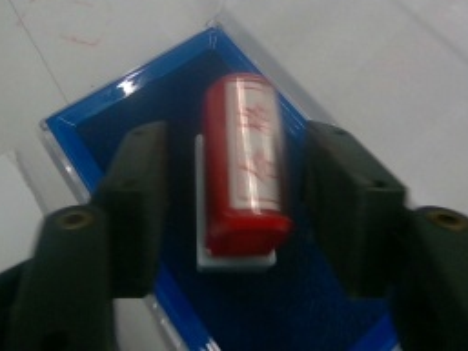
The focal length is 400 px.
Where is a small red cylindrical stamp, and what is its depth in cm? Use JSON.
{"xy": [250, 222], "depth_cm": 10.5}
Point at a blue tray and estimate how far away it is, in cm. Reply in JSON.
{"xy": [281, 310], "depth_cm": 12.6}
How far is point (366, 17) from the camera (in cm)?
19.9
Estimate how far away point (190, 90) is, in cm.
16.1
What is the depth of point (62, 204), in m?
0.154
